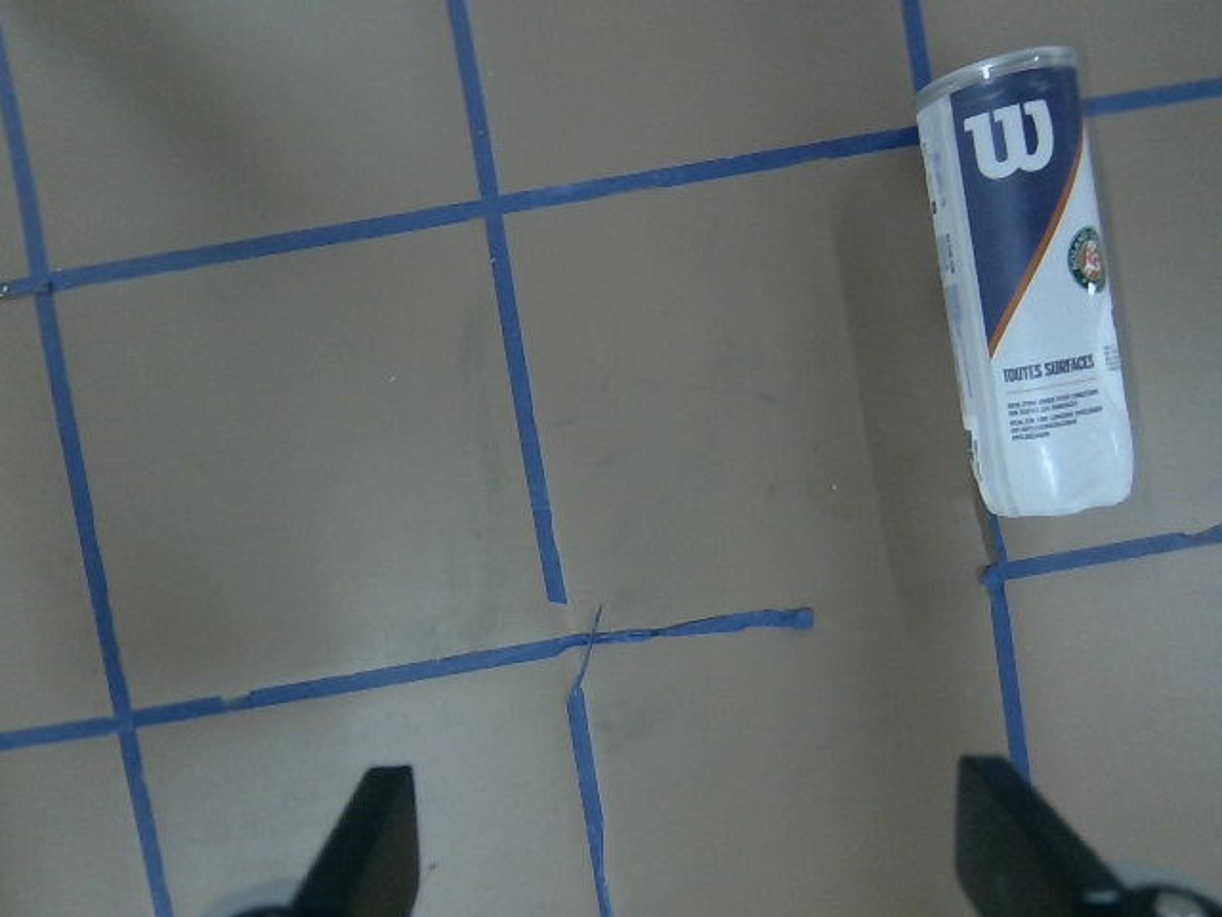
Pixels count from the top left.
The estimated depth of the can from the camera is 414 mm.
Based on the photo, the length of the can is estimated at 217 mm.
